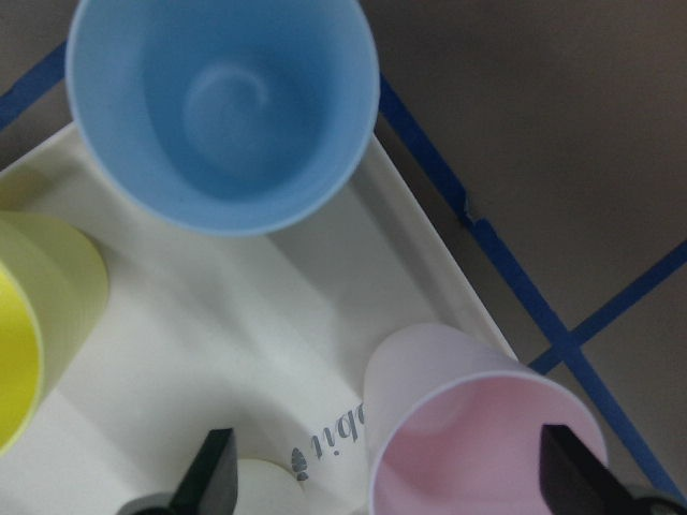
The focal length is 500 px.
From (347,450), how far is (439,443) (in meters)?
0.043

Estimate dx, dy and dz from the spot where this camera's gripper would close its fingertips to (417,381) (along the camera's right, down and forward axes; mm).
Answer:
(11, -17, 6)

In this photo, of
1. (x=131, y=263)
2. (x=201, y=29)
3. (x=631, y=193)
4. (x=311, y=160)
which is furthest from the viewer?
(x=631, y=193)

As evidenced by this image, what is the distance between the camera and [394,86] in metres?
0.211

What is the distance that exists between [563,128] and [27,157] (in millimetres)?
222

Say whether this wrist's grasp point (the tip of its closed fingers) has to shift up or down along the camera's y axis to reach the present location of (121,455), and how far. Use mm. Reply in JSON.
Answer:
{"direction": "down", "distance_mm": 30}

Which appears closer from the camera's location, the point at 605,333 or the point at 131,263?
the point at 131,263

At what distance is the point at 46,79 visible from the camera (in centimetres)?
19.4

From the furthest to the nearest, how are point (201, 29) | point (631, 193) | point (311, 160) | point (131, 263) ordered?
point (631, 193) → point (131, 263) → point (311, 160) → point (201, 29)

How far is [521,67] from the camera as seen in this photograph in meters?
0.216

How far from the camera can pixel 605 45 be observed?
21.9cm

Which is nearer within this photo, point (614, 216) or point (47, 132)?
point (47, 132)

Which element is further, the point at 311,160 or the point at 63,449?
the point at 63,449

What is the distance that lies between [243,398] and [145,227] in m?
0.086

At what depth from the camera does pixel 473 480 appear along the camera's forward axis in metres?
0.206

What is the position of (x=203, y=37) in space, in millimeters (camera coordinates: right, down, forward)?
(-49, -77, 172)

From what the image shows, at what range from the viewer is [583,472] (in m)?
0.118

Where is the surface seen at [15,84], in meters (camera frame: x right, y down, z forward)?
(-0.129, -0.068, 0.193)

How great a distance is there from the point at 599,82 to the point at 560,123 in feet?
0.082

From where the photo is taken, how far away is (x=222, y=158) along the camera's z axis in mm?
201

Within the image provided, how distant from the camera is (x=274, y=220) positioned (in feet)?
0.440

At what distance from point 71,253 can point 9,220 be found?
23 mm

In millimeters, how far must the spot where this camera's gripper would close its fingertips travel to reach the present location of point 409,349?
46

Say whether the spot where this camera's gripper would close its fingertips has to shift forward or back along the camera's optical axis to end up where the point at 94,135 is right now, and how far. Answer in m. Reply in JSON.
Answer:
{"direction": "back", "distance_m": 0.035}

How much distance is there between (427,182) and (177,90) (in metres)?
0.109

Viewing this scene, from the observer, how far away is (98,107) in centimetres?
13.0

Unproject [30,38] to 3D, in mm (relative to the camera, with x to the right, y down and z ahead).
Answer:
(-122, -85, 191)
